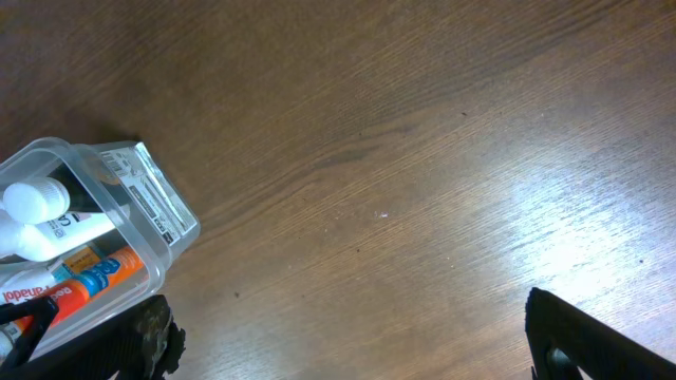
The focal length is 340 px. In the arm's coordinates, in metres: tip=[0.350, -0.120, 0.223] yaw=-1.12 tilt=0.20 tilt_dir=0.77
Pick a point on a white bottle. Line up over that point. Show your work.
White bottle: pixel (38, 242)
Going straight down, the gripper lands at: (352, 166)
Gap right in the picture: about -0.227 m
Gap up in the picture: about -0.041 m
Picture right, in the arm's axes = (cos(yaw), sin(yaw)) = (cos(-1.12), sin(-1.12)) = (0.436, -0.900)
Picture up, in the arm's axes = (-sin(yaw), cos(yaw)) = (0.900, 0.436)
Move = gap right * picture right + gap up * picture up = -0.227 * (0.436, -0.900) + (-0.041) * (0.900, 0.436) = (-0.136, 0.186) m
New position = tip + move = (0.350, -0.120) + (-0.136, 0.186) = (0.214, 0.066) m
Length of the move = sqrt((-0.136)^2 + 0.186^2) = 0.230 m
Already lined up (within 0.02 m)? 0.230 >= 0.02, so no
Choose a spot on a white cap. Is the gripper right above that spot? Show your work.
White cap: pixel (36, 198)
Going straight down, the gripper lands at: (352, 166)
Gap right in the picture: about -0.205 m
Gap up in the picture: about -0.003 m
Picture right, in the arm's axes = (cos(yaw), sin(yaw)) = (cos(-1.12), sin(-1.12)) = (0.436, -0.900)
Picture up, in the arm's axes = (-sin(yaw), cos(yaw)) = (0.900, 0.436)
Move = gap right * picture right + gap up * picture up = -0.205 * (0.436, -0.900) + (-0.003) * (0.900, 0.436) = (-0.092, 0.183) m
New position = tip + move = (0.350, -0.120) + (-0.092, 0.183) = (0.258, 0.063) m
Length of the move = sqrt((-0.092)^2 + 0.183^2) = 0.205 m
Lined up (within 0.02 m)? 0.205 >= 0.02, so no
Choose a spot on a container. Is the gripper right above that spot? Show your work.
Container: pixel (118, 173)
Going straight down, the gripper lands at: (352, 166)
Gap right in the picture: about -0.181 m
Gap up in the picture: about 0.004 m
Picture right, in the arm's axes = (cos(yaw), sin(yaw)) = (cos(-1.12), sin(-1.12)) = (0.436, -0.900)
Picture up, in the arm's axes = (-sin(yaw), cos(yaw)) = (0.900, 0.436)
Move = gap right * picture right + gap up * picture up = -0.181 * (0.436, -0.900) + 0.004 * (0.900, 0.436) = (-0.075, 0.165) m
New position = tip + move = (0.350, -0.120) + (-0.075, 0.165) = (0.275, 0.045) m
Length of the move = sqrt((-0.075)^2 + 0.165^2) = 0.181 m
Lined up (within 0.02 m)? 0.181 >= 0.02, so no
